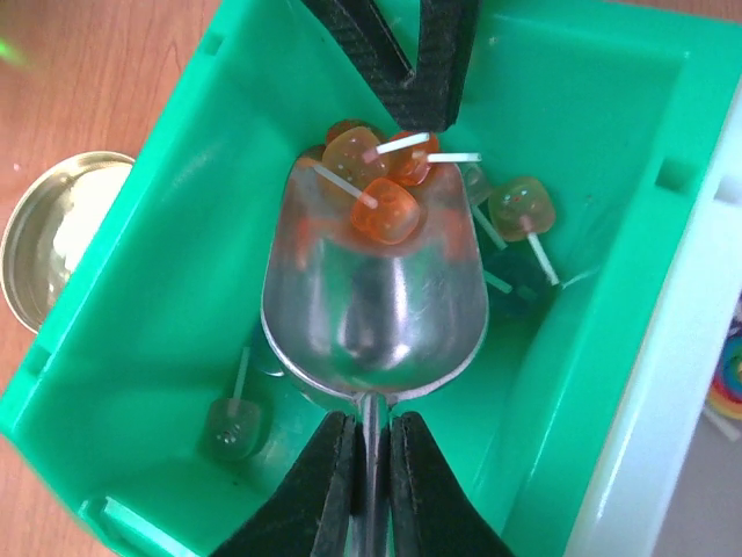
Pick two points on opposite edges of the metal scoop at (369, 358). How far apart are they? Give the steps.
Real span ≈ 4.4 cm
Opposite edges: (279, 356), (469, 362)
Span in pixels = √((469 − 279)² + (362 − 356)²) = 190 px
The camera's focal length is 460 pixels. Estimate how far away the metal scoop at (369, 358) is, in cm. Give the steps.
Distance from the camera = focal length × real span / span in pixels = 460 × 4.4 / 190 = 10.7 cm
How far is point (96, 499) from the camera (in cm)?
12.7
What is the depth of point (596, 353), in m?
0.082
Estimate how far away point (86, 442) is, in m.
0.121
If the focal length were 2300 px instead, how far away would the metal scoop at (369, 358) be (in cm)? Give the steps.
Distance from the camera = focal length × real span / span in pixels = 2300 × 4.4 / 190 = 53.3 cm
